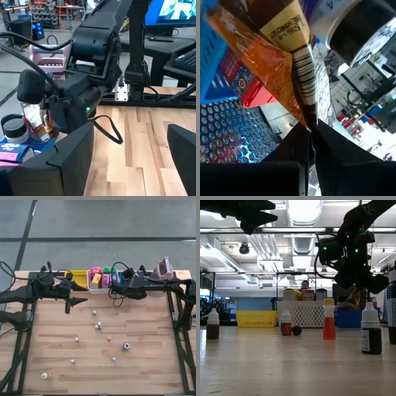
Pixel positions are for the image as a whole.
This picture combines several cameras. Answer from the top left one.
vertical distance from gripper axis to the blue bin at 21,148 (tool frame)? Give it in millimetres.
down: 132 millimeters

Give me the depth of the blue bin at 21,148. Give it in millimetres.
311 millimeters

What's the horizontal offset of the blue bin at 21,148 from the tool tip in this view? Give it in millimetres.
left: 177 millimeters

